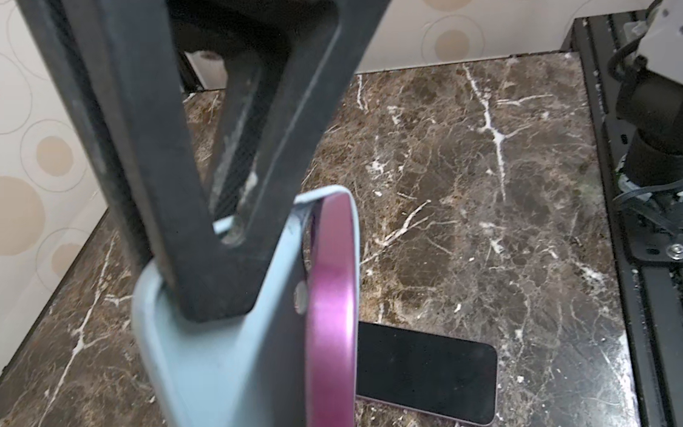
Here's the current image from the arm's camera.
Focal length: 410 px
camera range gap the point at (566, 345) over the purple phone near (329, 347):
31.2 cm
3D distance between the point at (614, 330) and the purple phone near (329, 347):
40.4 cm
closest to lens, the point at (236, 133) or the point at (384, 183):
the point at (236, 133)
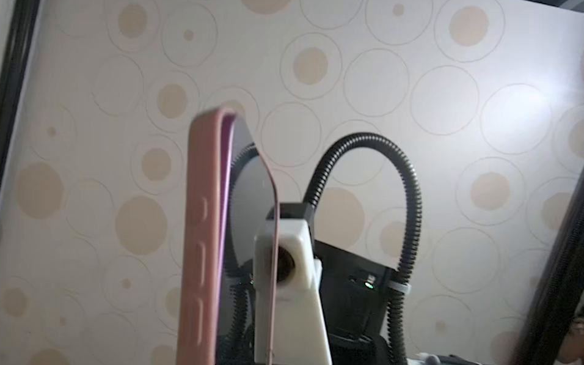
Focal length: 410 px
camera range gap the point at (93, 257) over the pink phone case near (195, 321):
63.8 cm
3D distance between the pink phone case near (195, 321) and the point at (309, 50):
71.2 cm
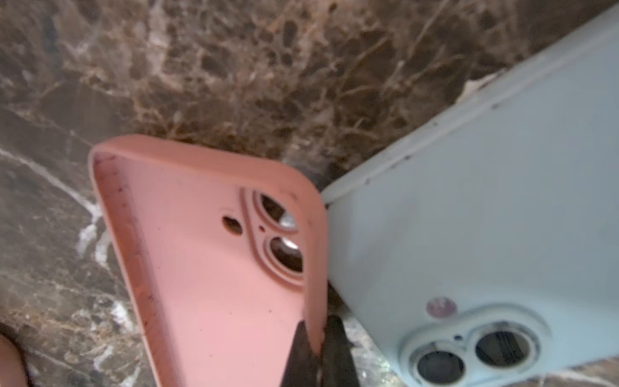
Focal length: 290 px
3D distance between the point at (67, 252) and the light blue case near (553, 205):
16.4 cm
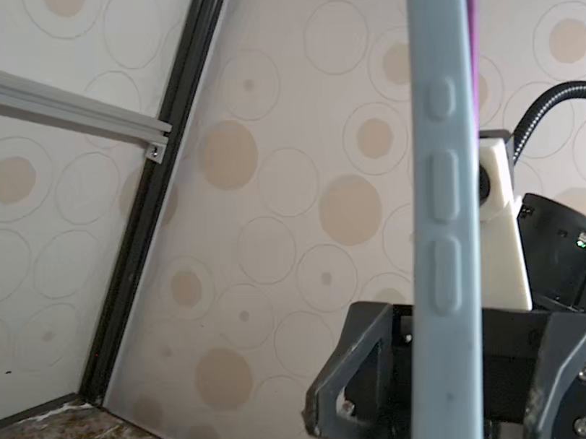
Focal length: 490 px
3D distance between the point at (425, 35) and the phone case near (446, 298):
4.4 cm
